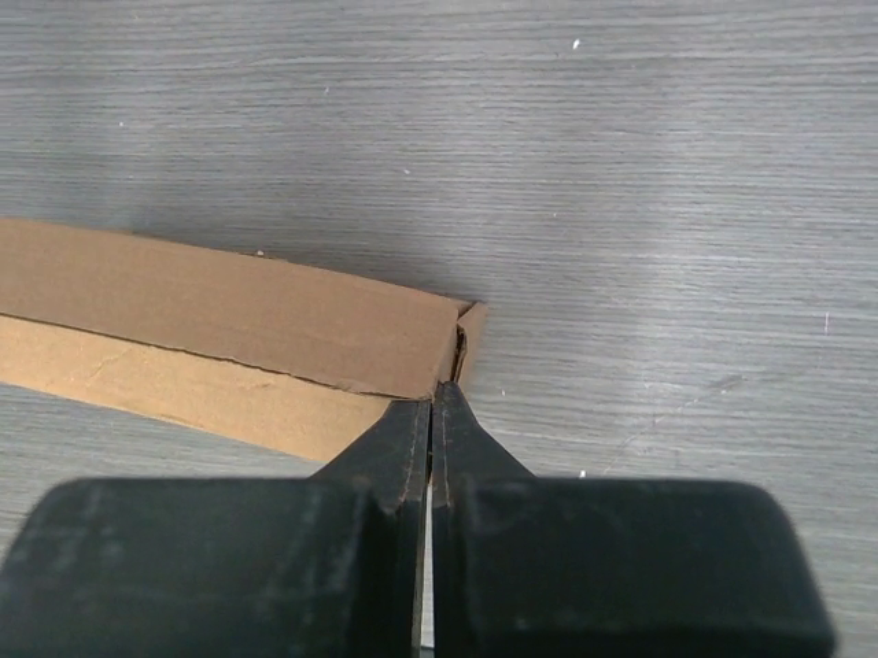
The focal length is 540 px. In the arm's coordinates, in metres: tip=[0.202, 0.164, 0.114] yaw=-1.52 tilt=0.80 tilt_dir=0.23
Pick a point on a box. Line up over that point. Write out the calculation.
Box: at (279, 355)
Where the gripper would land: (471, 349)
Offset right in the image ≈ -0.042 m
Offset up in the image ≈ 0.009 m
Image right, in the arm's axes = (cos(yaw), sin(yaw)) = (cos(-1.52), sin(-1.52)) = (0.051, -0.999)
Image up, in the arm's axes = (-sin(yaw), cos(yaw)) = (0.999, 0.051)
Move = offset right * image right + offset up * image up = -0.042 * (0.051, -0.999) + 0.009 * (0.999, 0.051) = (0.007, 0.042) m
Goal = tip + move = (0.202, 0.164) + (0.007, 0.042) = (0.209, 0.206) m
Distance to move = sqrt(0.007^2 + 0.042^2) = 0.043 m
Lined up to begin with (within 0.02 m)? 0.043 >= 0.02, so no
